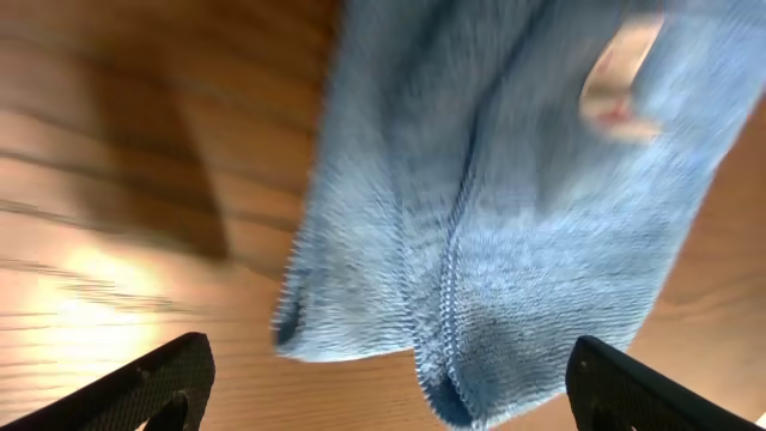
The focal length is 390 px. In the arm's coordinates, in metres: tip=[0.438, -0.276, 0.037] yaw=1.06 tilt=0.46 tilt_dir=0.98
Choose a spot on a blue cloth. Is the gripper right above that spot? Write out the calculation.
Blue cloth: pixel (498, 220)
Spot straight below the gripper: (344, 292)
Error right in the image ~ 0.049 m
Error up in the image ~ 0.016 m
Image right, in the arm's axes = (cos(yaw), sin(yaw)) = (cos(1.06), sin(1.06)) = (0.489, 0.872)
Image up, in the arm's axes = (-sin(yaw), cos(yaw)) = (-0.872, 0.489)
Move = error right * image right + error up * image up = 0.049 * (0.489, 0.872) + 0.016 * (-0.872, 0.489) = (0.010, 0.051) m
Goal = tip + move = (0.438, -0.276) + (0.010, 0.051) = (0.448, -0.225) m
Length of the move = sqrt(0.010**2 + 0.051**2) = 0.052 m
Lined up (within 0.02 m)? 0.052 >= 0.02, so no
